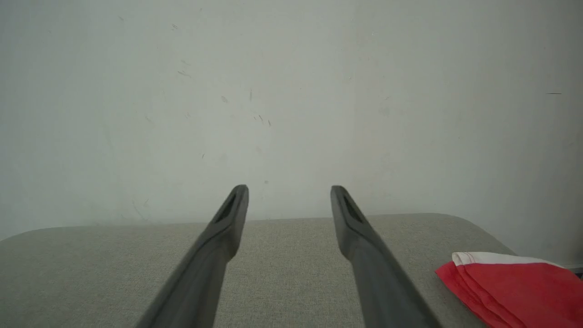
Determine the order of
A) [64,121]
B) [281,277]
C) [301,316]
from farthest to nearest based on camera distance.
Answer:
[64,121], [281,277], [301,316]

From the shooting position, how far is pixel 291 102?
0.51 metres

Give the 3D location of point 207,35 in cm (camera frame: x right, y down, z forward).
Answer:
(-17.2, -26.5, 46.3)

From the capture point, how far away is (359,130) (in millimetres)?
525

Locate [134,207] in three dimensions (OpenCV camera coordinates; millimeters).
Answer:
(-454, 132, 650)

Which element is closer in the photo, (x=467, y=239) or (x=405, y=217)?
(x=467, y=239)

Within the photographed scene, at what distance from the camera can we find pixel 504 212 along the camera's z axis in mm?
576

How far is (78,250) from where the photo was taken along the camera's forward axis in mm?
408

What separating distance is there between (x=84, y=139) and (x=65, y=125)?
5.5 cm

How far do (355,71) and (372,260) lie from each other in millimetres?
482

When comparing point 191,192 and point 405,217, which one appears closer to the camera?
point 405,217

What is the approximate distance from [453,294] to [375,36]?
0.46 meters

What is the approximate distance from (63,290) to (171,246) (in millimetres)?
154

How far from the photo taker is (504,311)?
20.0cm

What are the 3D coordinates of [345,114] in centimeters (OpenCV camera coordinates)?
(12.6, -11.0, 51.2)

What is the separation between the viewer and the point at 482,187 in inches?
21.93

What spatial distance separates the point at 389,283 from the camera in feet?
0.20

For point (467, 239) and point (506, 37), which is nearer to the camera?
point (467, 239)

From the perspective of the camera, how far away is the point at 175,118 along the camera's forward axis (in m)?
0.53

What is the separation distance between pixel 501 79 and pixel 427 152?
0.21 metres

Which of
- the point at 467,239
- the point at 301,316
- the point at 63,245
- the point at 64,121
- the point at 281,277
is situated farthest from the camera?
the point at 64,121

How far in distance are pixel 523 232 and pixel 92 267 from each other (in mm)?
999

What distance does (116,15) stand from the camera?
45.9cm
